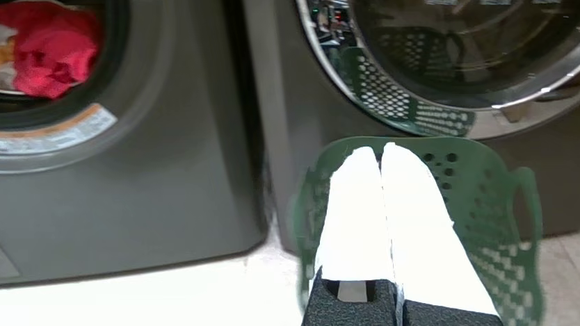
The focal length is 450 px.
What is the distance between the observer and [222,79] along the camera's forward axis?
0.70m

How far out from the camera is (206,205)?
2.755ft

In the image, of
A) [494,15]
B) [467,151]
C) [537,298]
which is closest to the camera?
[537,298]

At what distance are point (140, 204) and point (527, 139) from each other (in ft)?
2.22

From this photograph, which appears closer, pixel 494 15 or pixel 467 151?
pixel 494 15

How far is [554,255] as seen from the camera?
86.3 cm

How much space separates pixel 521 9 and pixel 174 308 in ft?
2.52

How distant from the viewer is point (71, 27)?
812 millimetres

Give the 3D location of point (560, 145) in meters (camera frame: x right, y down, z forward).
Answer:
(0.471, -0.031, 0.735)

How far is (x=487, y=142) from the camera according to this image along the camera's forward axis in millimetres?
721

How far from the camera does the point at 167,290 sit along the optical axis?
0.90 metres

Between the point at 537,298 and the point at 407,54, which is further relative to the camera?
the point at 407,54

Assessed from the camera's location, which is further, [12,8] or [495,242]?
[12,8]

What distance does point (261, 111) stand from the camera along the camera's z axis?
72.8 centimetres

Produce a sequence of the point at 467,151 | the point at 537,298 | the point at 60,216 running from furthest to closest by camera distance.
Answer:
the point at 60,216, the point at 467,151, the point at 537,298

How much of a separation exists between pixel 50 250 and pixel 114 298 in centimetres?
14.4

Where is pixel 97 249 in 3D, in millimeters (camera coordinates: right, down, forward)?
(-356, 161, 877)

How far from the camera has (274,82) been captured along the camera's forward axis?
681 mm

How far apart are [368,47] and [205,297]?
1.837 ft

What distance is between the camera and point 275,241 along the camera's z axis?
0.97m

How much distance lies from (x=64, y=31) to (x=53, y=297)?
495mm

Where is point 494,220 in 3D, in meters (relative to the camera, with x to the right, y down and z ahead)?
(0.304, 0.086, 0.638)

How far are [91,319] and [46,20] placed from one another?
551 millimetres
